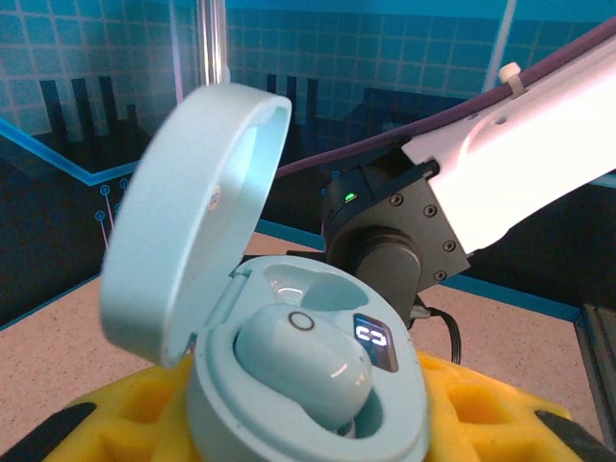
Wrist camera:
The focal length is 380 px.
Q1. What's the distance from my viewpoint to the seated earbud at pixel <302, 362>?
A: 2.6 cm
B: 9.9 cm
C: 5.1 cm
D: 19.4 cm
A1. C

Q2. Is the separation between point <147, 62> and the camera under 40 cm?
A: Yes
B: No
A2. B

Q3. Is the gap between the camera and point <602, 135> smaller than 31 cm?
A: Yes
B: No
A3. A

